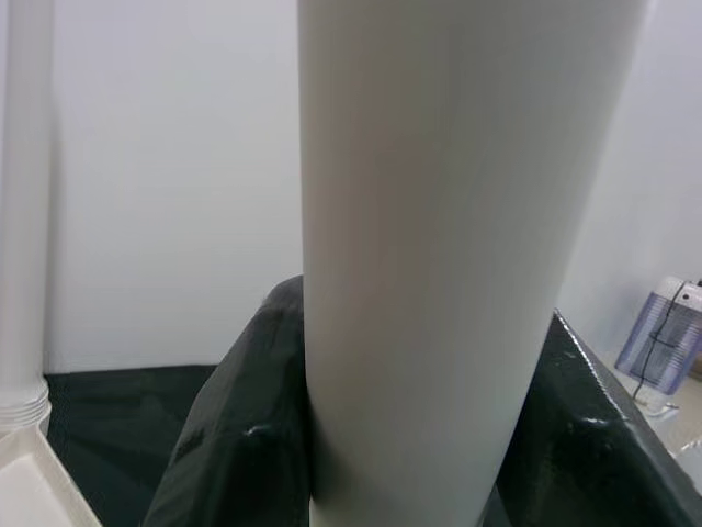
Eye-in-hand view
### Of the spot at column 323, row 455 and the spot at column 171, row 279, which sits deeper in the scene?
The spot at column 171, row 279.

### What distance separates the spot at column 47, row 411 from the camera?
About 52.2 centimetres.

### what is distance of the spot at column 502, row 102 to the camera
About 5.5 centimetres.

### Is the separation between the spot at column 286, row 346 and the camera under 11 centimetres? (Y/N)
Y.

